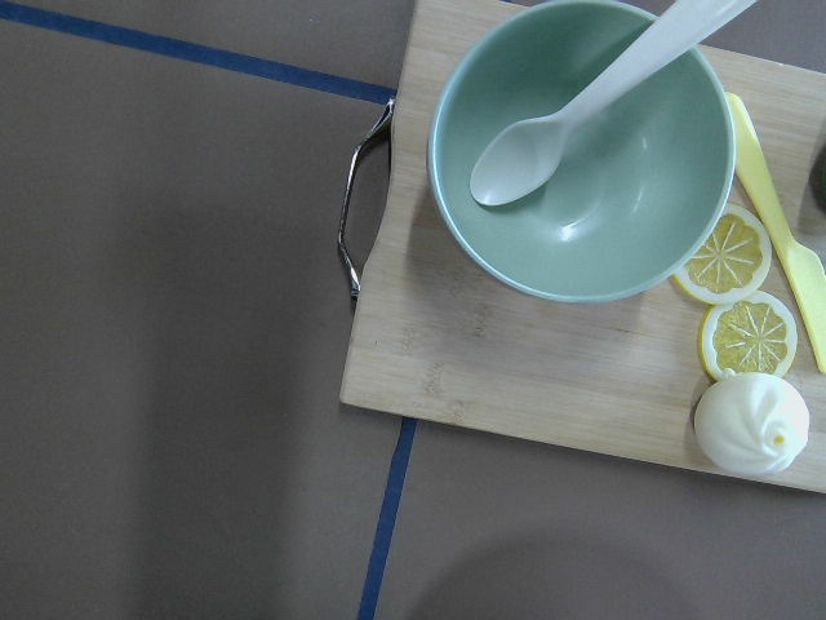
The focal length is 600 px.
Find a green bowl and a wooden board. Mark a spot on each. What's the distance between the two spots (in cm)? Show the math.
Green bowl: at (633, 203), depth ~ 30.7 cm
Wooden board: at (452, 348), depth ~ 34.2 cm
Offset across the image ~ 11.9 cm
Depth offset = 34.2 - 30.7 = 3.5 cm
Straight-line distance = sqrt(offset across the image**2 + depth offset**2) = sqrt(11.9**2 + 3.5**2) = 12.4 cm
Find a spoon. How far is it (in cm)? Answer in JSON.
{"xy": [523, 155], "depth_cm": 30.2}
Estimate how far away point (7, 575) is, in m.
0.35
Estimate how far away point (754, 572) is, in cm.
36.8
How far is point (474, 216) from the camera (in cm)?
30.6
